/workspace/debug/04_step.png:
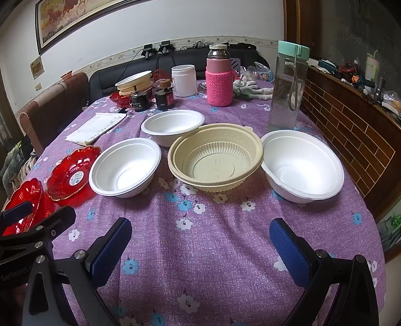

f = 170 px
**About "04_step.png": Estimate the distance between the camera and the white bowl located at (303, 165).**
10.3 inches

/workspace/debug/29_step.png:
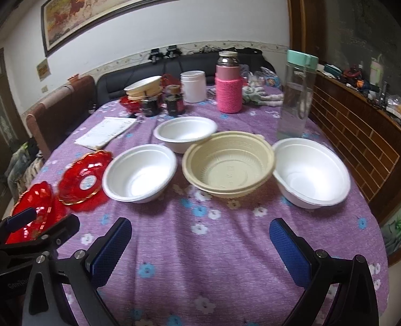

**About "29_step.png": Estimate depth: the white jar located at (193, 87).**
20.5 inches

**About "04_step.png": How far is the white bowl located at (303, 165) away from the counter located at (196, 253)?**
9.3 inches

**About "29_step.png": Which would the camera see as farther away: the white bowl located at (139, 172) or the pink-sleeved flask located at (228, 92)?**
the pink-sleeved flask

